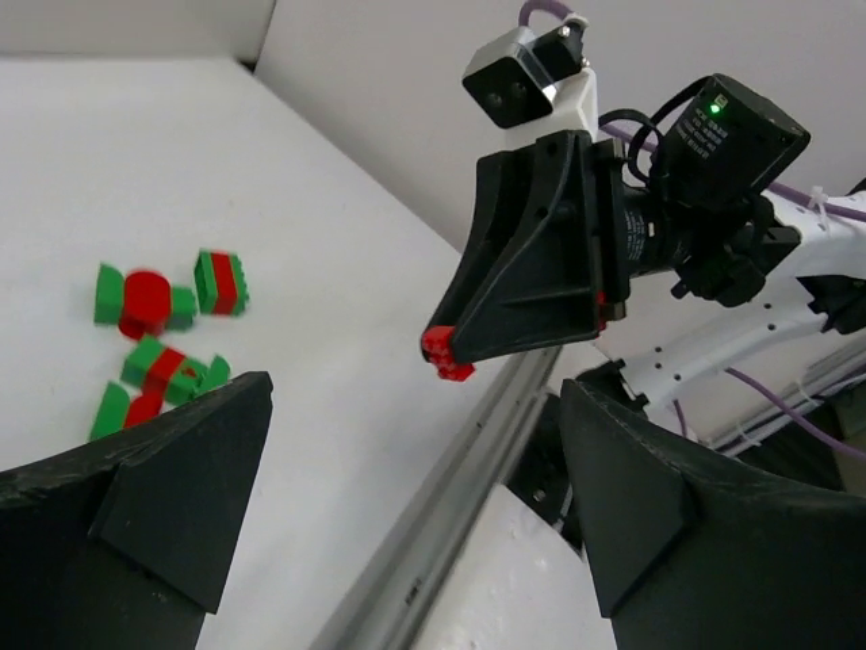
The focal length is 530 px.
Give the horizontal direction the red-and-green block seen at (221,283) has to move in to be centred in the image.
Options: left | right
right
Which side of the gripper jaws is the green brick seen at (110,280) on in the image, right or left?
Options: right | left
left
